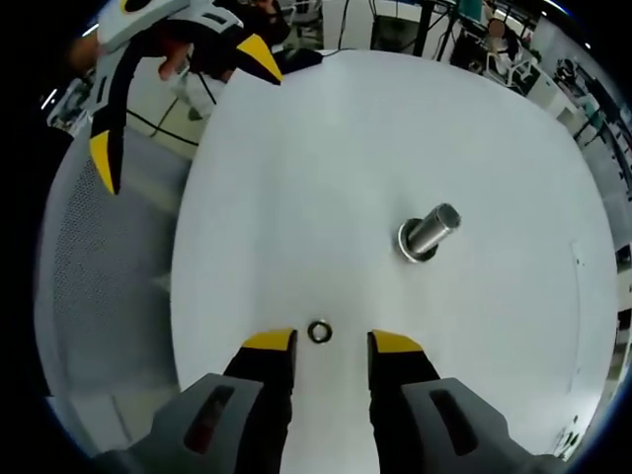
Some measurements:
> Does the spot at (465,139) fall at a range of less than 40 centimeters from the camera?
Yes
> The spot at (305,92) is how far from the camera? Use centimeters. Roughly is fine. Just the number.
23
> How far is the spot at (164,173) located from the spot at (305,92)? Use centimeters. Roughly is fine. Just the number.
21
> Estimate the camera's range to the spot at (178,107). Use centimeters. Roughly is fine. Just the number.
130
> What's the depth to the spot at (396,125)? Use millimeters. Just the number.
206
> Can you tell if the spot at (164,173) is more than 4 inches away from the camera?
Yes
